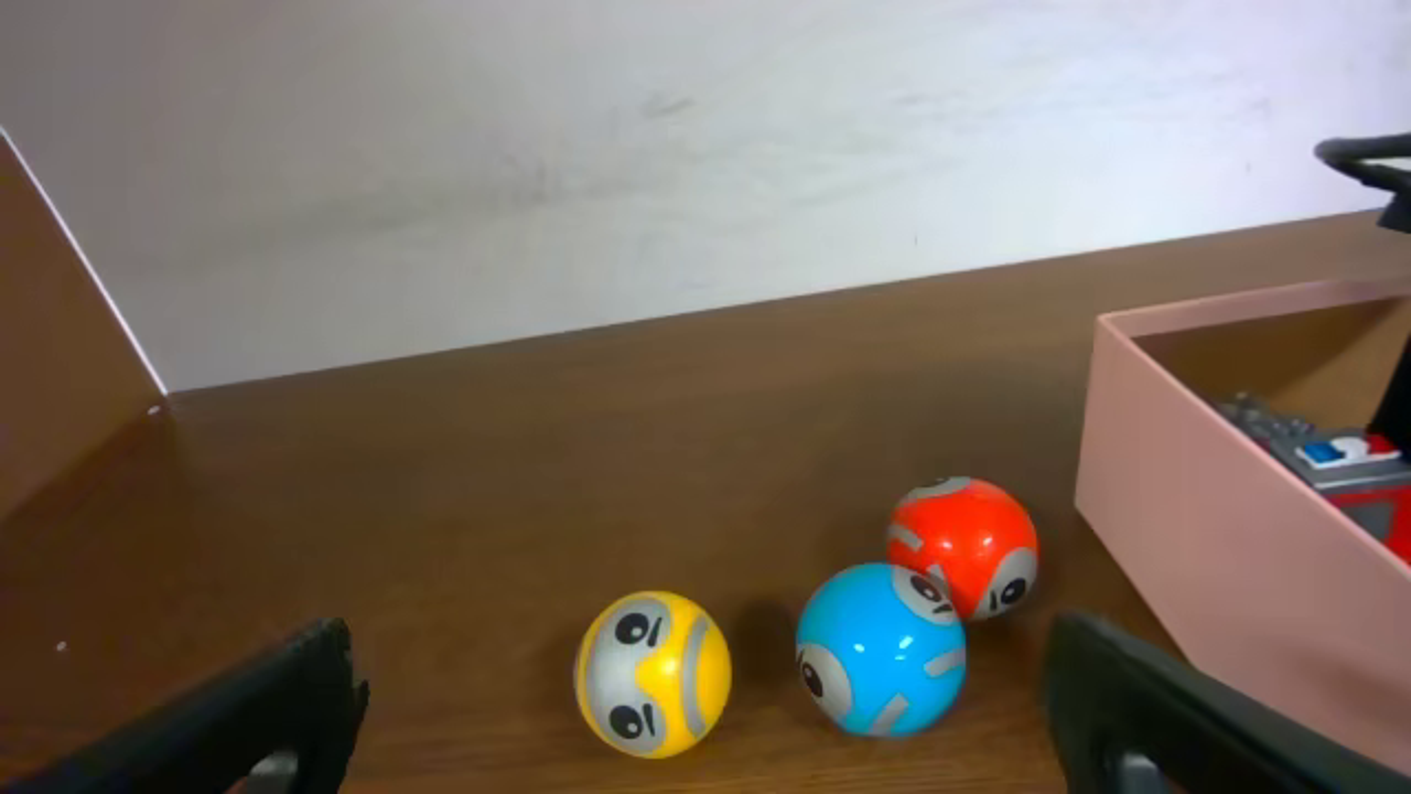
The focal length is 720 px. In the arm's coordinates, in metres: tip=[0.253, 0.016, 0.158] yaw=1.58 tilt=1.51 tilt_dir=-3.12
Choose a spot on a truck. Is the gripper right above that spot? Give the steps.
Truck: at (1323, 451)
Where the gripper would land: below the picture
Error right in the picture ≈ 0.209 m
Error up in the picture ≈ 0.148 m
Picture right, in the arm's axes = (cos(yaw), sin(yaw)) = (cos(1.58), sin(1.58)) = (-0.009, 1.000)
Picture up, in the arm's axes = (-sin(yaw), cos(yaw)) = (-1.000, -0.009)
Move = error right × picture right + error up × picture up = 0.209 × (-0.009, 1.000) + 0.148 × (-1.000, -0.009) = (-0.150, 0.208) m
Target = tip + move = (0.253, 0.016) + (-0.150, 0.208) = (0.103, 0.224) m
Distance to move = √((-0.150)² + 0.208²) = 0.256 m
Lined up (within 0.02 m)? 0.256 ≥ 0.02, so no
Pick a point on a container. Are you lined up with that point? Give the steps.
Container: at (1235, 508)
Where the gripper would land: below the picture
Error right in the picture ≈ 0.159 m
Error up in the picture ≈ 0.118 m
Picture right, in the arm's axes = (cos(yaw), sin(yaw)) = (cos(1.58), sin(1.58)) = (-0.009, 1.000)
Picture up, in the arm's axes = (-sin(yaw), cos(yaw)) = (-1.000, -0.009)
Move = error right × picture right + error up × picture up = 0.159 × (-0.009, 1.000) + 0.118 × (-1.000, -0.009) = (-0.119, 0.158) m
Target = tip + move = (0.253, 0.016) + (-0.119, 0.158) = (0.134, 0.174) m
Distance to move = √((-0.119)² + 0.158²) = 0.198 m
Lined up (within 0.02 m)? 0.198 ≥ 0.02, so no
